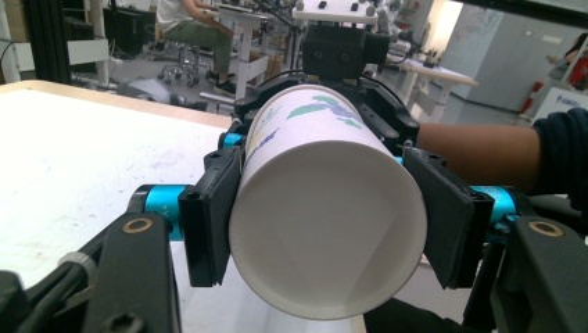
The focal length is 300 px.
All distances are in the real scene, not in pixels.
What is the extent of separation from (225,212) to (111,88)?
275.9 cm

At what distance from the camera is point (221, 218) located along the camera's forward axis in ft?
0.269

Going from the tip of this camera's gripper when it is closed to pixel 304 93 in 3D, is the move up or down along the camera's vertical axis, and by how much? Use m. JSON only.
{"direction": "up", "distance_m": 0.046}

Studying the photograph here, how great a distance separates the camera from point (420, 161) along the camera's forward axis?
0.317 ft

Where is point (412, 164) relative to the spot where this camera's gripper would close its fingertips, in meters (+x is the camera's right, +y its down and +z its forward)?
(0.030, -0.008, -0.013)

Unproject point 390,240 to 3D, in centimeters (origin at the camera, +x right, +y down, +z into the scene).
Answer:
(2.7, 2.1, 8.4)

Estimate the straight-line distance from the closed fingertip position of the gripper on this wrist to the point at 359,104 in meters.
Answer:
0.115

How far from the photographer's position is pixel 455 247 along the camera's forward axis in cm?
7.8

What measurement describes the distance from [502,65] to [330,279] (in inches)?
215.36

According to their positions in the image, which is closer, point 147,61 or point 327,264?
point 327,264

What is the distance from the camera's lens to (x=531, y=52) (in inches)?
168.20

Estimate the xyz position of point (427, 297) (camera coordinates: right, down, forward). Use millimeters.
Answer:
(460, 453, 1030)

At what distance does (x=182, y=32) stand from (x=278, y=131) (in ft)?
9.955

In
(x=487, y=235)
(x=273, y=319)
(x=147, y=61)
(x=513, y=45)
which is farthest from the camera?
(x=513, y=45)

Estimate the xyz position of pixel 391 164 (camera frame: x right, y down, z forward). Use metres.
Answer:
(0.026, 0.000, 0.079)

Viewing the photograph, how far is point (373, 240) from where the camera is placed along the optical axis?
8.4 cm

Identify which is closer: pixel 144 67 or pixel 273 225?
pixel 273 225

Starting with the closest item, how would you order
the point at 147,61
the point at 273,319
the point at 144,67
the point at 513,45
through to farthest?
1. the point at 273,319
2. the point at 144,67
3. the point at 147,61
4. the point at 513,45

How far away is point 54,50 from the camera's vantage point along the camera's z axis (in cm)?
109.9

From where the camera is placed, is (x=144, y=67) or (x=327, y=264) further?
(x=144, y=67)

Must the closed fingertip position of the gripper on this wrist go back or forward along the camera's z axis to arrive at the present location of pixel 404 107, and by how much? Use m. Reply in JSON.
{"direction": "forward", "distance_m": 0.090}

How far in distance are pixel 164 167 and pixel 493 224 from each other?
347 millimetres

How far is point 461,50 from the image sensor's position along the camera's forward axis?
4518mm

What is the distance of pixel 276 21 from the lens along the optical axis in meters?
1.545

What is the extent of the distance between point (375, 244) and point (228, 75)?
10.581 feet

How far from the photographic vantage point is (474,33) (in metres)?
4.392

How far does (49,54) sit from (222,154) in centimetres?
138.8
